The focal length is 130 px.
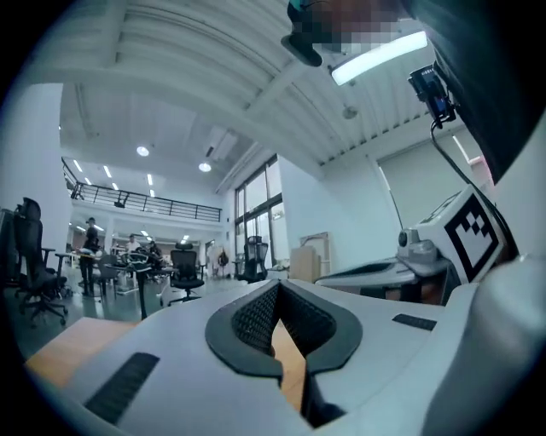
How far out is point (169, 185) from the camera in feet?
17.189

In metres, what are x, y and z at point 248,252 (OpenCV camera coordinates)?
(-0.511, 0.654, 2.261)

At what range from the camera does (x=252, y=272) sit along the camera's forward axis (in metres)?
2.117

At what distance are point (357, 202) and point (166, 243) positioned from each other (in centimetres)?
803.0

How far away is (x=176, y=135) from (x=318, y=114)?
520.9cm

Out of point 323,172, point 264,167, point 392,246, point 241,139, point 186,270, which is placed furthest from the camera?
point 264,167

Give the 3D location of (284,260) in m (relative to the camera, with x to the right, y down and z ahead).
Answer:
(0.221, 1.312, 3.748)

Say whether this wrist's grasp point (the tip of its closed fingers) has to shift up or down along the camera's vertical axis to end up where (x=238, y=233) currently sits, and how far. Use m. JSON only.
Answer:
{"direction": "down", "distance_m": 0.751}

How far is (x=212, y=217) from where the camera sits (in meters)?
6.493

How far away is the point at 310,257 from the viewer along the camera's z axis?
2583 mm

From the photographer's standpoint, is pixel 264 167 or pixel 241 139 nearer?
pixel 241 139

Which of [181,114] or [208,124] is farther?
[208,124]

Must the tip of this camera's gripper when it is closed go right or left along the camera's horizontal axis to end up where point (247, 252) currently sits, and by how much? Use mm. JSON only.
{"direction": "left", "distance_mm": 535}

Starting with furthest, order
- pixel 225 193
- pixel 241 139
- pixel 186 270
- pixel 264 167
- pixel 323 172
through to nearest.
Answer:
pixel 225 193 > pixel 264 167 > pixel 241 139 > pixel 323 172 > pixel 186 270

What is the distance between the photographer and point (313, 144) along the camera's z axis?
7.399ft

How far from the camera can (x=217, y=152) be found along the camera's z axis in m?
5.035

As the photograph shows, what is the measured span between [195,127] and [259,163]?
2.907 m

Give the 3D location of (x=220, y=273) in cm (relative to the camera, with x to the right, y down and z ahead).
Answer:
(-235.2, 240.3, 489.7)

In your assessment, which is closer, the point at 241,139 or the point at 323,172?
the point at 323,172

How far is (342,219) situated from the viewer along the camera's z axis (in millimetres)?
2476

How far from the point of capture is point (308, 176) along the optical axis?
3.233 m

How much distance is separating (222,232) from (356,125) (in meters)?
6.707

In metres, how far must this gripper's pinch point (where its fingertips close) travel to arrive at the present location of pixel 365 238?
2.602

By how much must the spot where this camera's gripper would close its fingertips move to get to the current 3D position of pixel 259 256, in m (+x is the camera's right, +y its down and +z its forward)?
(-0.323, 0.687, 2.183)

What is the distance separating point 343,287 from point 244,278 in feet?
7.642

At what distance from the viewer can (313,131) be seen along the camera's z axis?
6.470 ft

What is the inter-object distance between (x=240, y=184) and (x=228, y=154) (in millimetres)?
1764
